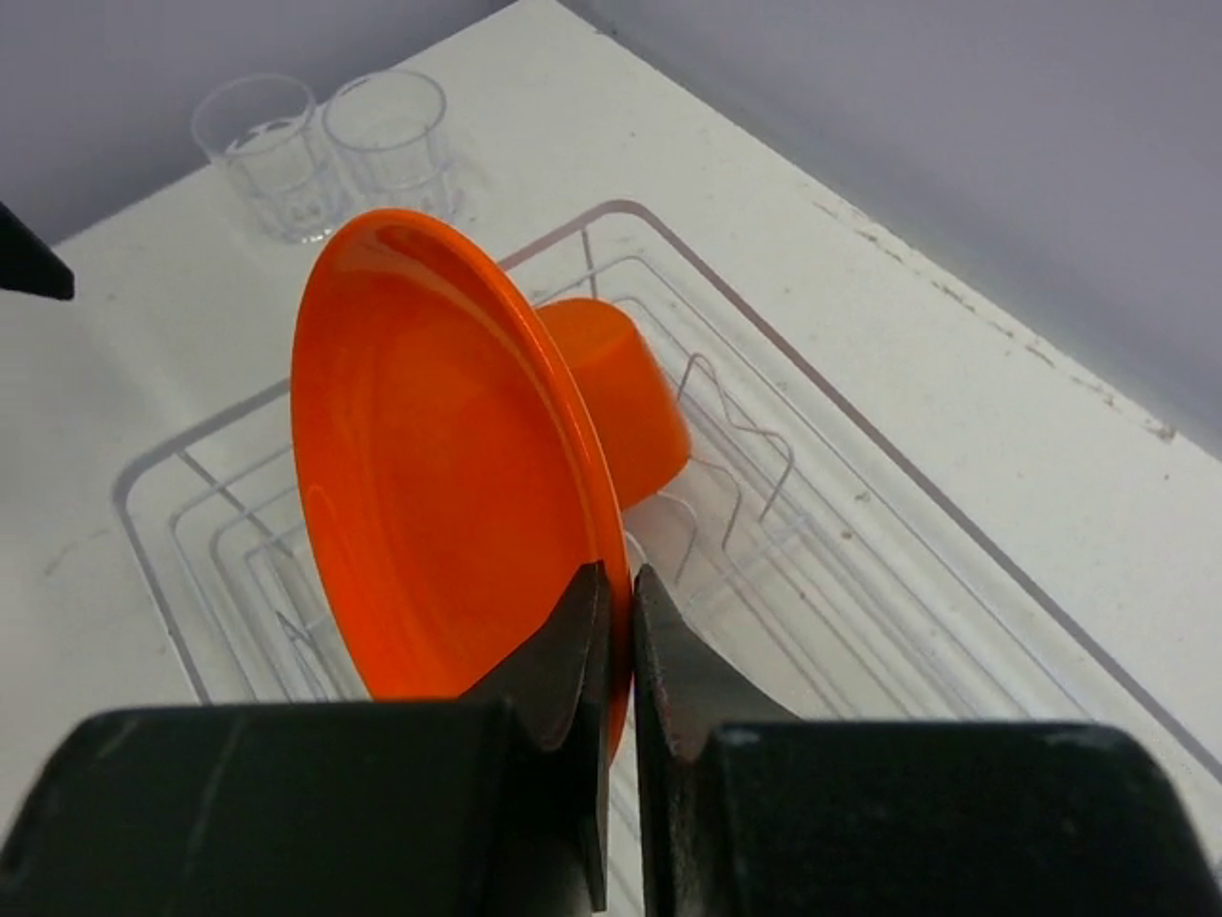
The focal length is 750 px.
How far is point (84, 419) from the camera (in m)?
0.498
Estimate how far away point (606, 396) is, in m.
0.342
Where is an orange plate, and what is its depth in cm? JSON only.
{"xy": [461, 495], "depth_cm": 20.5}
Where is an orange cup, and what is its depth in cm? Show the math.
Pixel: (617, 373)
Endpoints: (582, 298), (662, 487)
Apparent size = √((662 − 582)² + (487 − 298)²) = 205 px
Actual size ≈ 10.3 cm
Depth = focal length × actual size / apparent size = 750 × 10.3 / 205 = 37.7 cm
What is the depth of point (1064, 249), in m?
0.476
